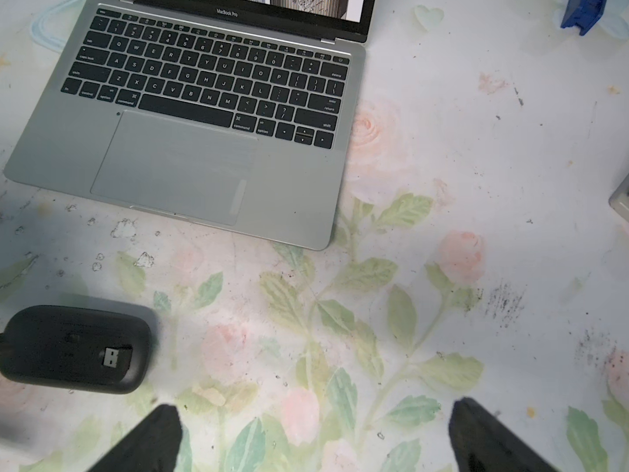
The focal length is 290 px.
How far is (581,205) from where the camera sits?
29.2 centimetres

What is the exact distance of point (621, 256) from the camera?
280mm

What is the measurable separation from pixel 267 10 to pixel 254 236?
226 millimetres

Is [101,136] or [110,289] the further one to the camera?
[101,136]

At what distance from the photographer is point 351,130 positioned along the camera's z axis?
1.004 feet

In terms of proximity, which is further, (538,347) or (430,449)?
(538,347)

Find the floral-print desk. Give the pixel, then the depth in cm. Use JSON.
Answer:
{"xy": [382, 291], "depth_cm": 26.4}

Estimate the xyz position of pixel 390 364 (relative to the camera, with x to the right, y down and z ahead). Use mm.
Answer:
(64, 101, 249)

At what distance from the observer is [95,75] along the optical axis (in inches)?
12.02

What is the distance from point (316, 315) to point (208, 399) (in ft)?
0.361

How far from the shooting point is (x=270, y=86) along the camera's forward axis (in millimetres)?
307

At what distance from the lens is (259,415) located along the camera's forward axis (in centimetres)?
23.6

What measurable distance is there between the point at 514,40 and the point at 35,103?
1.719ft

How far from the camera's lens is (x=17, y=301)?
25.0cm

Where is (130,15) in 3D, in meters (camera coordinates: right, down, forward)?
(-0.204, -0.226, 0.326)

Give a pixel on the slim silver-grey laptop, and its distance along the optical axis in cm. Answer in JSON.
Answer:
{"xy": [292, 190], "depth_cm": 28.0}

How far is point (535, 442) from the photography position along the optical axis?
0.237 m

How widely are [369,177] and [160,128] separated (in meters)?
0.214

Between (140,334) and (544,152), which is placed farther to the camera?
(544,152)
